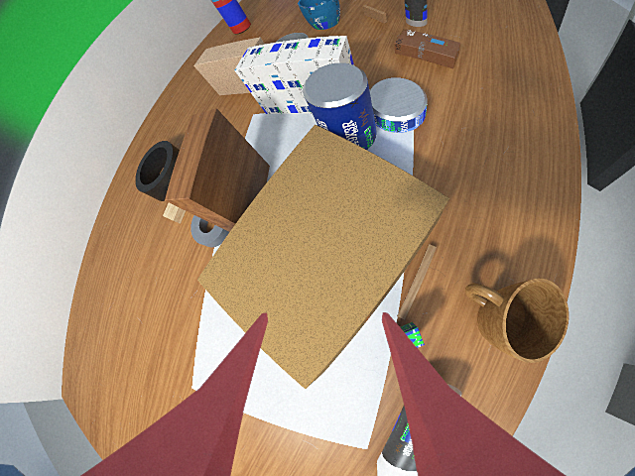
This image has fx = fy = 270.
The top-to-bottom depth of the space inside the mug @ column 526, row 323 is 0.084 m.
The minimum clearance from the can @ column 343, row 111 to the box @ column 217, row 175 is 0.090 m.
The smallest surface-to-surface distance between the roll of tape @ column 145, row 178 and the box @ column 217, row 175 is 0.134 m.
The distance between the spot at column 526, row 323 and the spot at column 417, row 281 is 0.146 m.
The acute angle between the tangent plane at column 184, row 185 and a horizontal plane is 0 deg.
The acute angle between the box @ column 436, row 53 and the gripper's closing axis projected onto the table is 29 deg.
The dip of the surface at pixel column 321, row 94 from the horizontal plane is 0 deg.
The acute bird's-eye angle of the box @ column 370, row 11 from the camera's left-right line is 54 deg.
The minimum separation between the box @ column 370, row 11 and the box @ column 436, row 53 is 0.073 m.
